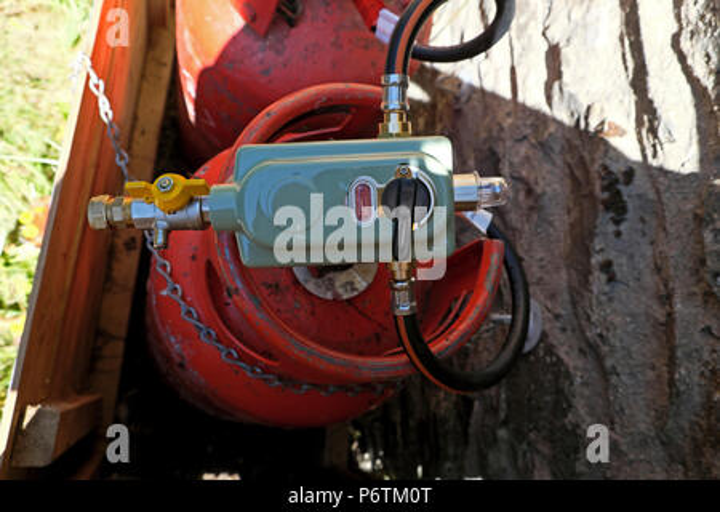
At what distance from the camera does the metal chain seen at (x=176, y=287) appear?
roughly 73.7 centimetres
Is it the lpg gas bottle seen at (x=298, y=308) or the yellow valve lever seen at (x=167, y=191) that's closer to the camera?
the yellow valve lever
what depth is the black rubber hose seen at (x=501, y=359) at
roughly 75.6 centimetres
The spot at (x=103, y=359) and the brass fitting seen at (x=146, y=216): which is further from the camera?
the spot at (x=103, y=359)
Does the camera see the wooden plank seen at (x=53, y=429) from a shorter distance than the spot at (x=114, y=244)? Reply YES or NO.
YES
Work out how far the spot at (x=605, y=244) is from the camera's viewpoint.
roughly 81.8 centimetres
